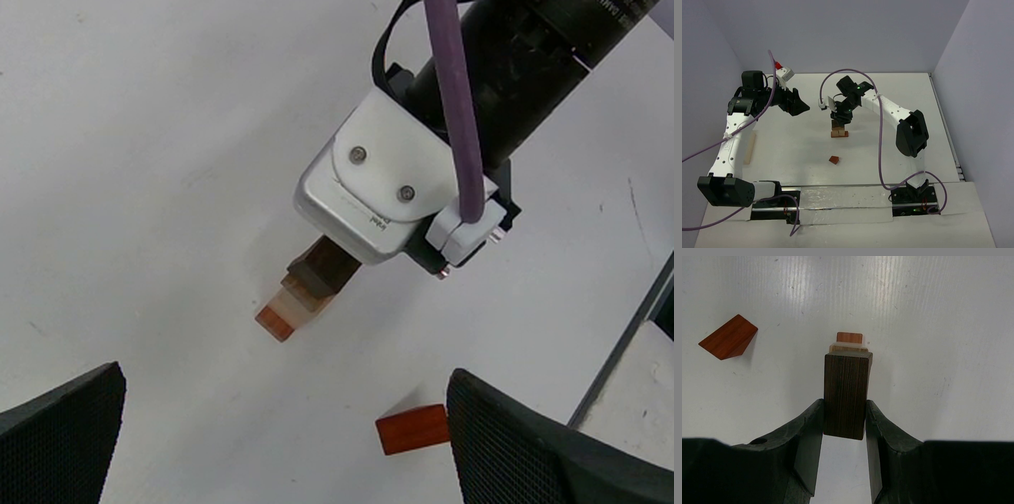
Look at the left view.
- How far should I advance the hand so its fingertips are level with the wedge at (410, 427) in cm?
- 12.9 centimeters from the fingertips.
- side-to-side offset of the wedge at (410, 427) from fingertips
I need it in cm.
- Probably 8.7 centimeters right.
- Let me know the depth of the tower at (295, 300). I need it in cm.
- The tower at (295, 300) sits about 38.9 centimeters away.
